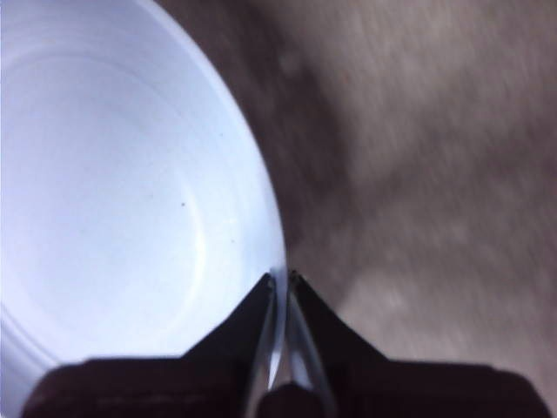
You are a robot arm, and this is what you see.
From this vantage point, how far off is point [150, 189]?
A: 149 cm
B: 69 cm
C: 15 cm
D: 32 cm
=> C
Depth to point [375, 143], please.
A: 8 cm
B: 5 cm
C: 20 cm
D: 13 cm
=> D
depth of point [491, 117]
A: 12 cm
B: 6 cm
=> A
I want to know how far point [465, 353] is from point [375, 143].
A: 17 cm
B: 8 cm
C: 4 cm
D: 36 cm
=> B
